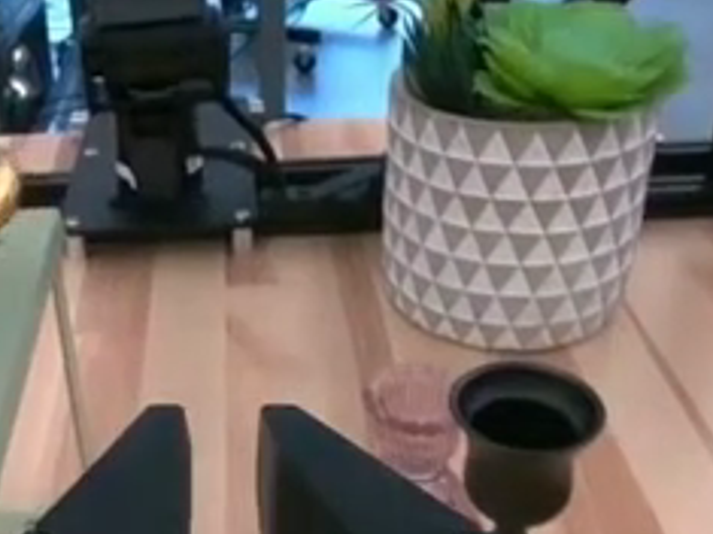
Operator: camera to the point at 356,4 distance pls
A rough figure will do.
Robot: 150 in
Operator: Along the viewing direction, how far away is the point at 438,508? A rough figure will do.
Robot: 3 in
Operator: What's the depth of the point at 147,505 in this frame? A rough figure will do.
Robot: 3 in
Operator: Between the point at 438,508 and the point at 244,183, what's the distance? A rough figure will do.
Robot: 23 in
